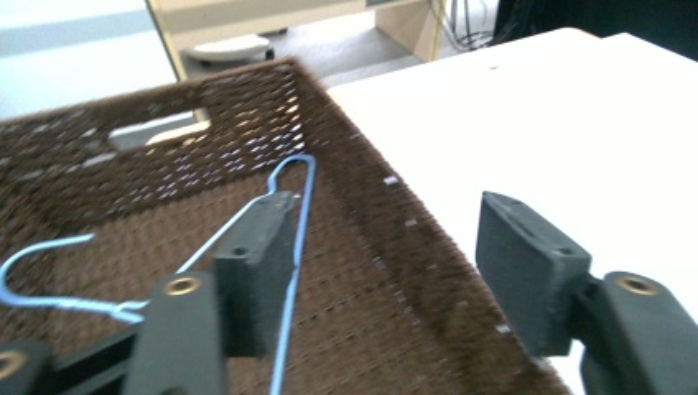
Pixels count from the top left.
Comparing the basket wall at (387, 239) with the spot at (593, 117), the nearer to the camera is the basket wall at (387, 239).
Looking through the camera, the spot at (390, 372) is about 248 millimetres away.
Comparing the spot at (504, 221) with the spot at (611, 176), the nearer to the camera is the spot at (504, 221).
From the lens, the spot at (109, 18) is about 1082 millimetres away.
